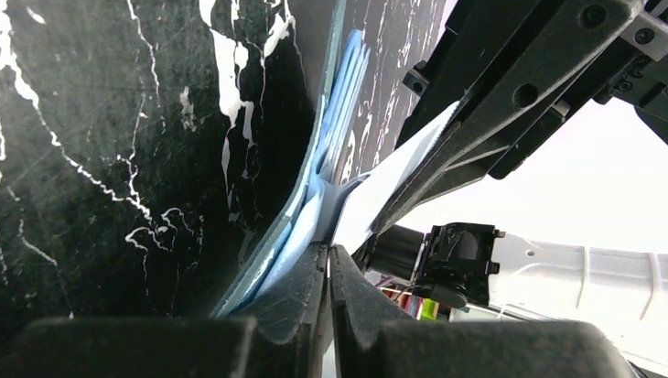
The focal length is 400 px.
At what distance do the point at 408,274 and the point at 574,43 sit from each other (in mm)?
339

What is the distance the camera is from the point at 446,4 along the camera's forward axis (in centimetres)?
57.0

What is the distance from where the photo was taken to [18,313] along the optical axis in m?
0.078

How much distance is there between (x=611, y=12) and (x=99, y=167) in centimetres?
16.5

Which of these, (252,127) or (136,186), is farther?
(252,127)

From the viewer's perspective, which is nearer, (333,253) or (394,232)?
(333,253)

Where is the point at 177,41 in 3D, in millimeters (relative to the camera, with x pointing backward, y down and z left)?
(-99, -37, 39)

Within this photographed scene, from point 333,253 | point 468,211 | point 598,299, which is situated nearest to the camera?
point 333,253

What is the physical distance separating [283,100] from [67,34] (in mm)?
97

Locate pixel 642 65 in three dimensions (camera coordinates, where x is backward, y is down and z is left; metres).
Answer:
(-0.198, -0.062, -0.155)

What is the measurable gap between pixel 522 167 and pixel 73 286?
0.687 m

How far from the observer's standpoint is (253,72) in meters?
0.137

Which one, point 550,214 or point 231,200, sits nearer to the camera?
point 231,200

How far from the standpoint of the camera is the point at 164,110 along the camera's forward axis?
10.1 cm

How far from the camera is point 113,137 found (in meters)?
0.088

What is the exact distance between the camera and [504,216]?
2.348 ft

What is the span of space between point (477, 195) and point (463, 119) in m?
0.591

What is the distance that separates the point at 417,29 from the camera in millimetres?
413

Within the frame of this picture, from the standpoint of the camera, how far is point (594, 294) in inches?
14.28

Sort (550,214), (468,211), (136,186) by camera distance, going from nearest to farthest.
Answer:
(136,186) < (550,214) < (468,211)

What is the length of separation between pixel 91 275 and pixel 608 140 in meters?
0.695

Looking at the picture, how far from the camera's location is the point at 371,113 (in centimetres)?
32.1

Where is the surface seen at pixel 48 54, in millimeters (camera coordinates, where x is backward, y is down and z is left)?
(-70, -24, 51)
